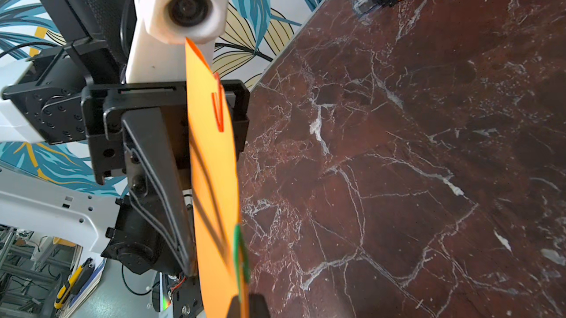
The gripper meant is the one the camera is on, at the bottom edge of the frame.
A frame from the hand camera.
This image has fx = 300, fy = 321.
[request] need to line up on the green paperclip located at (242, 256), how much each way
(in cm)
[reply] Approximately 0.1 centimeters left and 2.2 centimeters up.
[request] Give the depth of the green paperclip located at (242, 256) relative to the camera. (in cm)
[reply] Approximately 8.5 centimeters.
